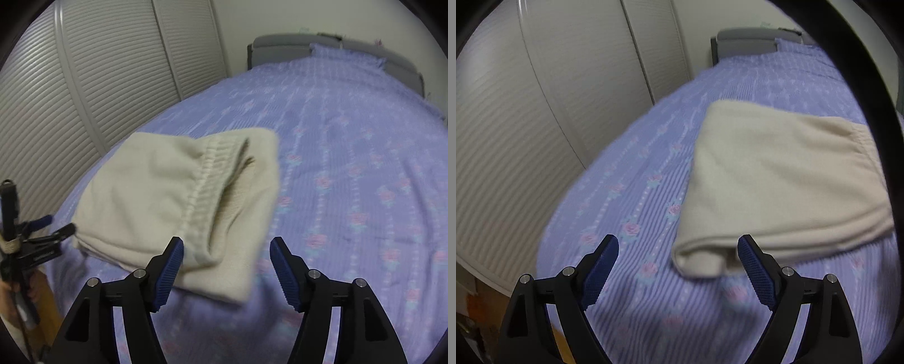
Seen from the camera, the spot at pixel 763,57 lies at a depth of 34.0 inches.
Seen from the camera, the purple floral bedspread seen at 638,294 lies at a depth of 5.9 inches.
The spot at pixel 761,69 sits 27.3 inches from the camera.
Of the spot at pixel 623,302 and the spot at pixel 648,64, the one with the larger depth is the spot at pixel 648,64.
